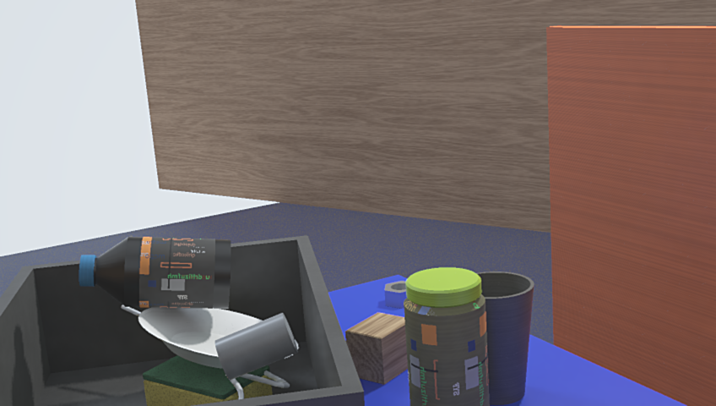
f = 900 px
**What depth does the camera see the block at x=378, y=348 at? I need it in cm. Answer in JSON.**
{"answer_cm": 86.7}

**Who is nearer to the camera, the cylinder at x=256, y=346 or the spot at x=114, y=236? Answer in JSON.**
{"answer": "cylinder at x=256, y=346"}

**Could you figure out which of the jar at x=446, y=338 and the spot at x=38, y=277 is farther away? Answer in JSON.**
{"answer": "spot at x=38, y=277"}

